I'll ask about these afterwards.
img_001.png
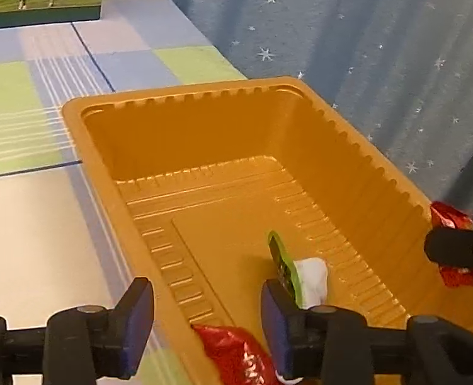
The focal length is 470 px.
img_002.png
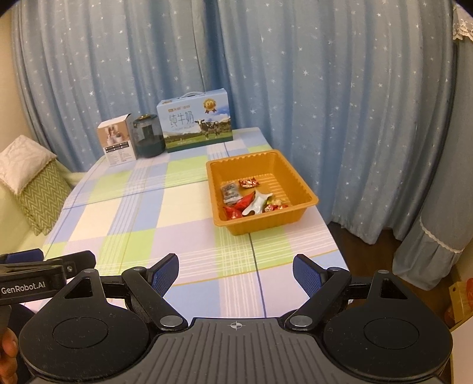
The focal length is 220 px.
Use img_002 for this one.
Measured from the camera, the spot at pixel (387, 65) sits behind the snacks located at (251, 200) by 16 centimeters.
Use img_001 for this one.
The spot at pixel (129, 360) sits 10 centimeters from the camera.
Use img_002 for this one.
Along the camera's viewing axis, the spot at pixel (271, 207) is 51 centimeters out.
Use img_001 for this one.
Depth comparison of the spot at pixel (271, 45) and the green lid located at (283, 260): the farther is the spot at pixel (271, 45).
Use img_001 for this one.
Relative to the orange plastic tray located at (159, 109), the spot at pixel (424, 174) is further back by 78 centimeters.
